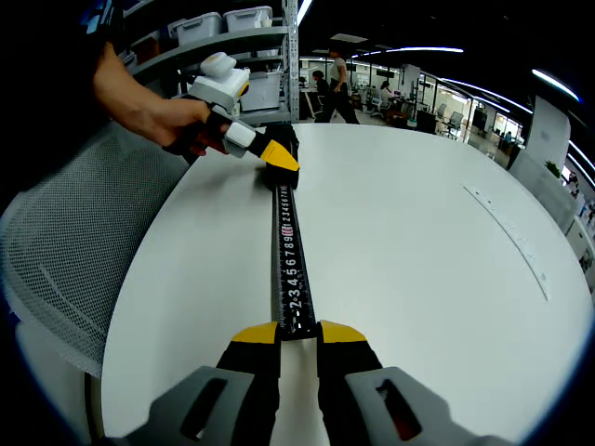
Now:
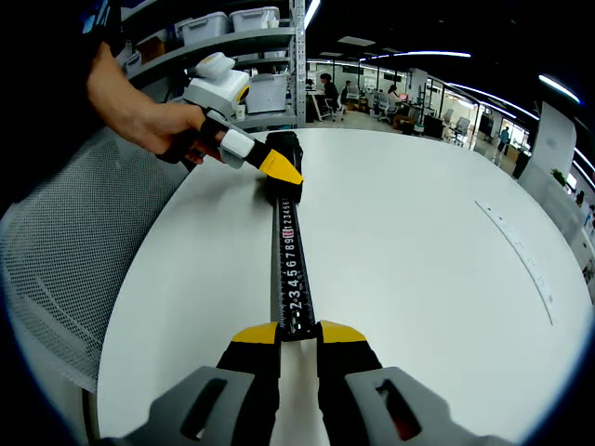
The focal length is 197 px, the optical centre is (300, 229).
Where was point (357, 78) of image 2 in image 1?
[349, 75]
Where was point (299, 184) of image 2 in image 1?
[296, 171]
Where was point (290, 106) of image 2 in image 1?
[283, 103]
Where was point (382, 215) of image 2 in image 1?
[375, 199]
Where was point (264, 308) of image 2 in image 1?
[268, 283]
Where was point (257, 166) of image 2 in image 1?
[259, 155]
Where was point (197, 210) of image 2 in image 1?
[199, 200]
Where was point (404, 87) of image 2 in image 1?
[397, 83]
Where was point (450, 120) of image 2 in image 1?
[443, 115]
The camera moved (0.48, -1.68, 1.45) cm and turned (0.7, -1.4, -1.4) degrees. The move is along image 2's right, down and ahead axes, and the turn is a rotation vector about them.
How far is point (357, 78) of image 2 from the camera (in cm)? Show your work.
In image 1: (349, 75)
Lens distortion: too large to triangulate
Depth ≈ 445.5 cm
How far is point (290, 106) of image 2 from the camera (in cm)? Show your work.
In image 1: (283, 103)
Lens distortion: too large to triangulate
Depth ≈ 116.1 cm
